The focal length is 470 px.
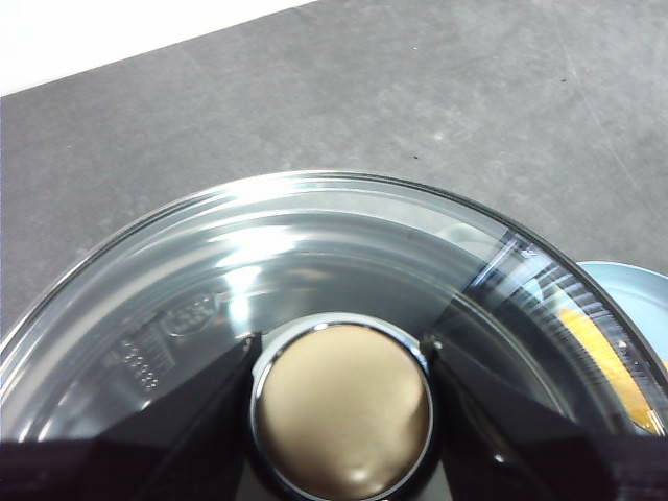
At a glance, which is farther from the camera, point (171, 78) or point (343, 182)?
point (171, 78)

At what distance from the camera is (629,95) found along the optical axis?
525 mm

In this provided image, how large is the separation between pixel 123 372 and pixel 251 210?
0.071 metres

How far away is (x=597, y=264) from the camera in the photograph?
36.4cm

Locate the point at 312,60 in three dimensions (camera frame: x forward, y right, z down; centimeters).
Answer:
(53.4, -3.3, -21.5)

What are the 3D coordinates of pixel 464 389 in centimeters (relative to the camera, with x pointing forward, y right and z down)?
(9.5, 2.5, 2.8)

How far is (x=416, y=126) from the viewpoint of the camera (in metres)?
0.478

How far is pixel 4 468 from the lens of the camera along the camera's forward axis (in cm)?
5.4

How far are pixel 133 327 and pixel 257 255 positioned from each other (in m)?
0.049

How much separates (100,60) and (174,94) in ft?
0.320

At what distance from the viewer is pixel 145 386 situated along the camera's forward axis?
0.529 feet

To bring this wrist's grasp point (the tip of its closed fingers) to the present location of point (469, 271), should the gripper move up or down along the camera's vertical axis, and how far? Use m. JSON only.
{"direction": "up", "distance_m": 0.019}

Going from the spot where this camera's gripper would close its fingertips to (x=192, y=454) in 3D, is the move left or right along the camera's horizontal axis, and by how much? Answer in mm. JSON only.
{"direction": "left", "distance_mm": 26}

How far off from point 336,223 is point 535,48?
1.688 ft

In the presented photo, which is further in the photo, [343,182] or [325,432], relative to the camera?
[343,182]

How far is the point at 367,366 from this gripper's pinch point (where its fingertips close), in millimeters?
30

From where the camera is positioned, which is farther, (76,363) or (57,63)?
(57,63)

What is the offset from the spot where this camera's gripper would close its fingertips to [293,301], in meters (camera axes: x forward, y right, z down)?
(0.042, -0.018, -0.008)

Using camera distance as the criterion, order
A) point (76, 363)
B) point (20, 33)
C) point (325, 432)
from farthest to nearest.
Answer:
point (20, 33), point (76, 363), point (325, 432)

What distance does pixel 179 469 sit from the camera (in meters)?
0.077

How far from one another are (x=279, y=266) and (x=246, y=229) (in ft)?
0.060

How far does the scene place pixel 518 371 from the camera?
159 mm

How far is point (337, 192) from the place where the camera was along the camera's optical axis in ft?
0.594

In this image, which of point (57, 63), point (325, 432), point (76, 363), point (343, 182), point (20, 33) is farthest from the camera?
point (57, 63)

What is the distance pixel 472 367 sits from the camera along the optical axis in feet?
0.346

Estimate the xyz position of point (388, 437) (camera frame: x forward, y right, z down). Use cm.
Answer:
(9.7, 1.0, 3.8)

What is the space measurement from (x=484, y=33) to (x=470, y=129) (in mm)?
186
